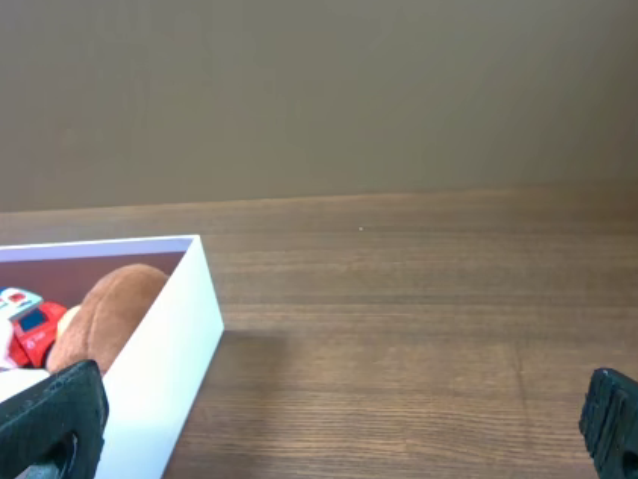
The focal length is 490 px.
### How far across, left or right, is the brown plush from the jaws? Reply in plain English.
The side offset from the fingertips to the brown plush works out to 15.3 centimetres to the left.

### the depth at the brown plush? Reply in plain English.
Along the camera's viewing axis, the brown plush is 32.0 centimetres out.

